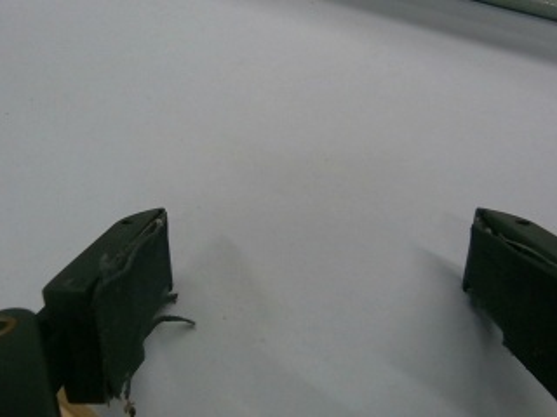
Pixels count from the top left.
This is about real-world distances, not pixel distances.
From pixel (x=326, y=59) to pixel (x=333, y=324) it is 12.3 cm.
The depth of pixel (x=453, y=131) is 14.1 cm.
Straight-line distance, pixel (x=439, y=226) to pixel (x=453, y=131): 4.7 cm.
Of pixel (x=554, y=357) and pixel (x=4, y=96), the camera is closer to pixel (x=554, y=357).
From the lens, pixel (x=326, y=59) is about 17.2 cm away.
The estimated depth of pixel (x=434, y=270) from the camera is 10.6 cm.
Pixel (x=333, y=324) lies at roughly 9.8 cm from the camera.
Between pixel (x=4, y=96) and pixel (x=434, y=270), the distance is 18.2 cm.
